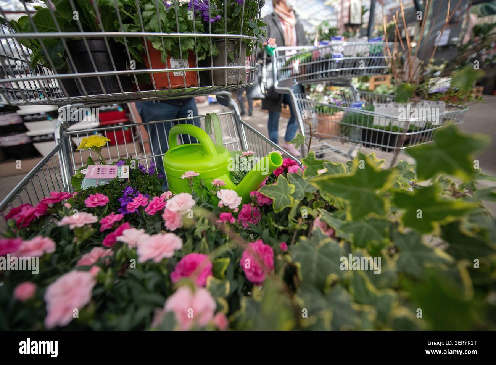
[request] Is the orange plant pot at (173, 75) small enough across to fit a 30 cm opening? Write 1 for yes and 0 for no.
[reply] 1
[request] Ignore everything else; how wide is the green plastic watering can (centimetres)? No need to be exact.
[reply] Around 20 cm across.
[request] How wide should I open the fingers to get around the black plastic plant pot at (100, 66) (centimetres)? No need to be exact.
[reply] I'd put it at 18 cm.
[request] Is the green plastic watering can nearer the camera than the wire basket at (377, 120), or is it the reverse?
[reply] That's the green plastic watering can.
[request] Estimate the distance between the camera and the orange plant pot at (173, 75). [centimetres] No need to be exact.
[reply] Maybe 67 cm.
